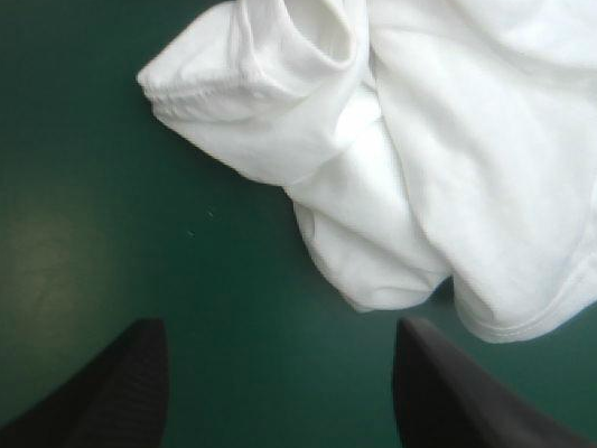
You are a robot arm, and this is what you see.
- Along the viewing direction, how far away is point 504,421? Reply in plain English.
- That's 8.0 cm.
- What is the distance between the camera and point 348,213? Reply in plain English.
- 25.5 cm.
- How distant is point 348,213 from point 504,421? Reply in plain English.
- It comes to 17.8 cm.
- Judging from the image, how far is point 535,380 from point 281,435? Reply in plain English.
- About 12.3 cm apart.
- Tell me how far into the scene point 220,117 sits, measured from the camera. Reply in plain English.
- 24.3 cm or so.
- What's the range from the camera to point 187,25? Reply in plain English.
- About 25.0 cm from the camera.
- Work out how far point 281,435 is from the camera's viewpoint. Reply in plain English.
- Its depth is about 26.8 cm.
